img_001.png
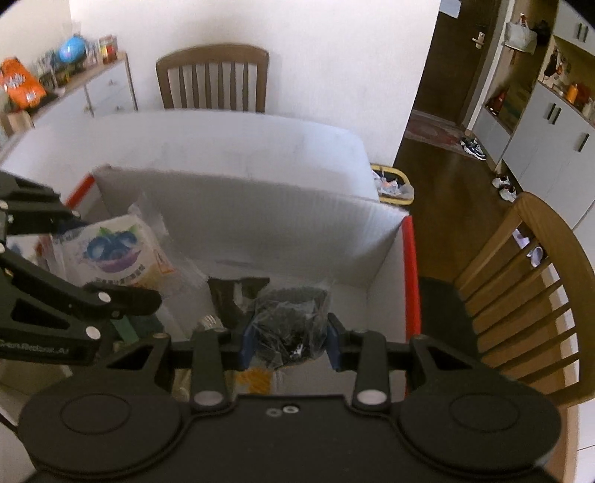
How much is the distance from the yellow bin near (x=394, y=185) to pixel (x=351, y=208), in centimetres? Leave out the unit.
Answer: 100.4
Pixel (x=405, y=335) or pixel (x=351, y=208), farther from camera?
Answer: pixel (x=351, y=208)
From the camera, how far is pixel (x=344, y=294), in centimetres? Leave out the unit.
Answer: 25.1
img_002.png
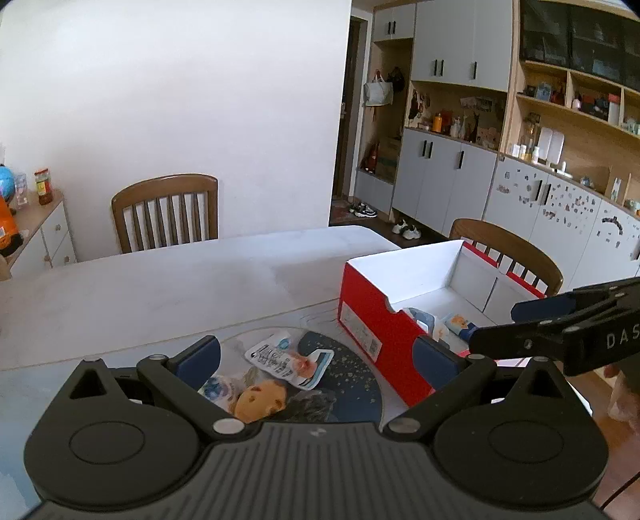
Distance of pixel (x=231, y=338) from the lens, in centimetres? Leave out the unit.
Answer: 43.1
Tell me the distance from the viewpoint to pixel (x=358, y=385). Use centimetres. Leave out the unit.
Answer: 36.0
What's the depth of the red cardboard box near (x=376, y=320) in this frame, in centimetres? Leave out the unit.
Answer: 37.3
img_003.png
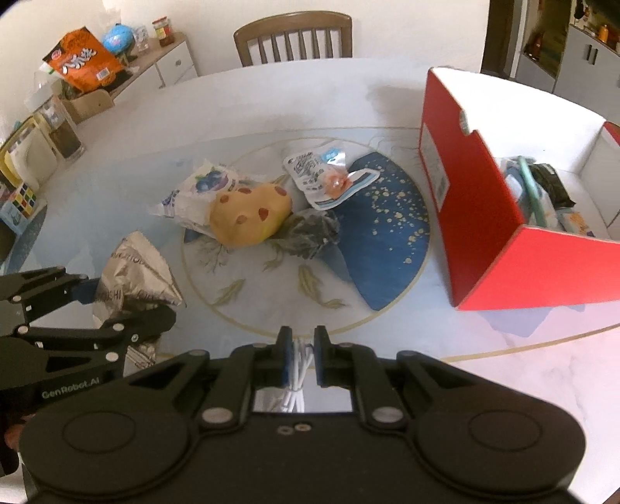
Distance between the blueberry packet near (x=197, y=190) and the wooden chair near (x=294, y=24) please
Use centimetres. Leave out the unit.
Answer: 96.7
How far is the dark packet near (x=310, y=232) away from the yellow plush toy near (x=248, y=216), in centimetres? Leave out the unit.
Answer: 4.8
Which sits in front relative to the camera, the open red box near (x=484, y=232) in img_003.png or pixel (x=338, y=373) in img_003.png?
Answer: pixel (x=338, y=373) in img_003.png
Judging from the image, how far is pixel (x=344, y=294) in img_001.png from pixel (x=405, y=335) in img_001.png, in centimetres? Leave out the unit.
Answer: 11.7
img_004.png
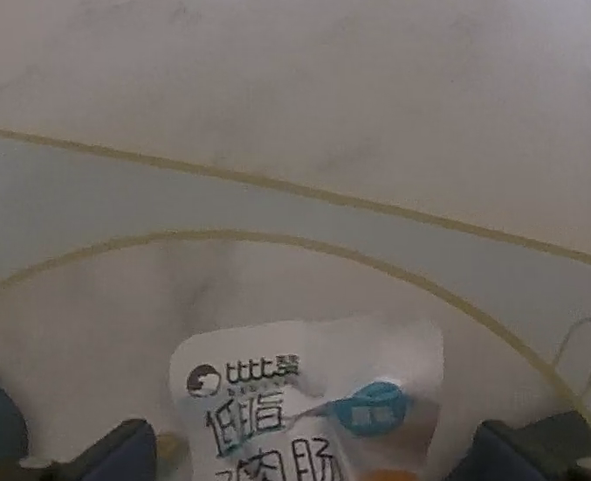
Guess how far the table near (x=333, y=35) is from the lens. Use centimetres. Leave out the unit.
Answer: 25.2
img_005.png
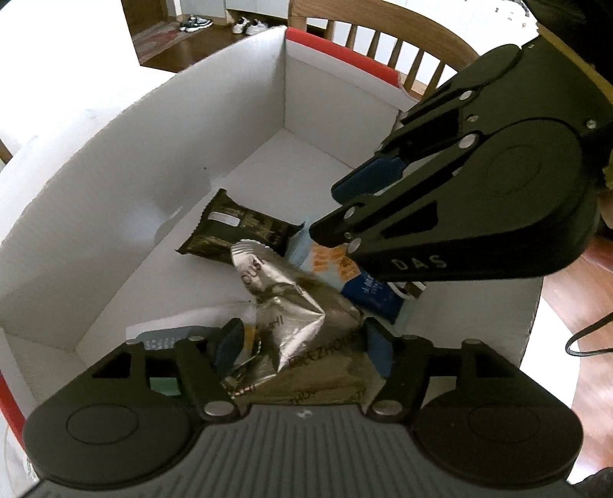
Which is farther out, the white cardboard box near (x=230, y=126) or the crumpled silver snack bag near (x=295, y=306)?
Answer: white cardboard box
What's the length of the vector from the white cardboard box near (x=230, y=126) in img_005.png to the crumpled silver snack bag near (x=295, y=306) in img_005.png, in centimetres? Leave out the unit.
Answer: 14.2
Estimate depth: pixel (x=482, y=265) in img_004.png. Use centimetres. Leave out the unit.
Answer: 18.6
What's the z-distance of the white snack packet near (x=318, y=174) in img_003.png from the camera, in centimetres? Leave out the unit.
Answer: 26.6
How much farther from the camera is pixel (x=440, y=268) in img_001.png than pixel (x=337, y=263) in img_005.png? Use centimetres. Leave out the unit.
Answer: 101.9
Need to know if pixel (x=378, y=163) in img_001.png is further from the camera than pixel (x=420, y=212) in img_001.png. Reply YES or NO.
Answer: NO.
